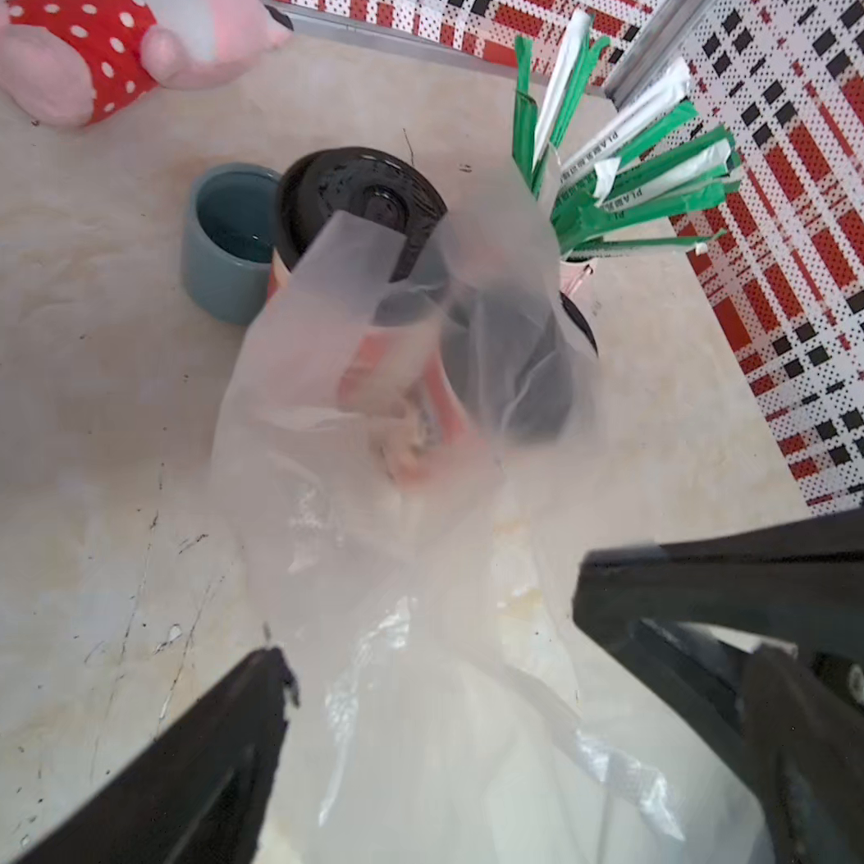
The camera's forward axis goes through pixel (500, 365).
What are the coordinates, in cm, of the pink plush in a camera-centered frame with axes x forward, y right, z up? -> (33.6, -26.3, 18.3)
How far is the short grey-blue cup from the fingertips along the camera's axes (x forward, y right, z up)? Express x, y, z in cm as the signed offset from the fingertips to it. -> (25.2, -17.5, 9.2)
